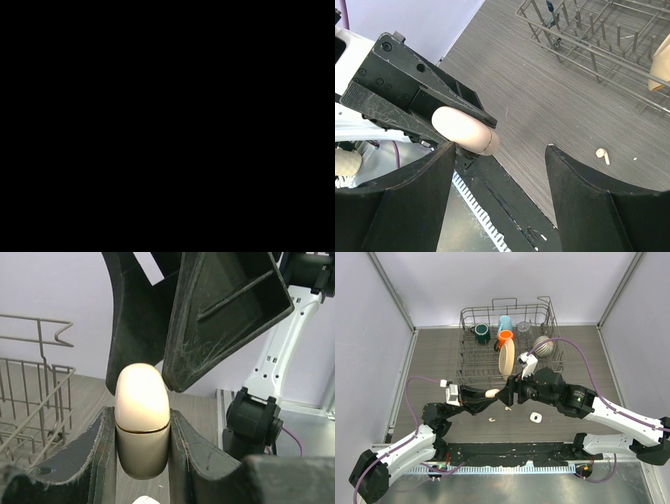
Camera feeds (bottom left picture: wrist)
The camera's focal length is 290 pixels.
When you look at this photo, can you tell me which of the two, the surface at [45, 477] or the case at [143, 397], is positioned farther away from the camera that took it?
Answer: The case at [143, 397].
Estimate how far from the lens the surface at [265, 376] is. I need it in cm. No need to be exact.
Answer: Approx. 49 cm.
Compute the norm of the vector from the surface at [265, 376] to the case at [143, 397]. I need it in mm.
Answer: Approx. 419 mm.
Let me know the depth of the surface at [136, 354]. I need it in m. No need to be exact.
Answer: Approx. 0.21 m.
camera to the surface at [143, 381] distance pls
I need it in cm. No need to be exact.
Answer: Approx. 12 cm.
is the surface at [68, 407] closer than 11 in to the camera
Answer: Nope.
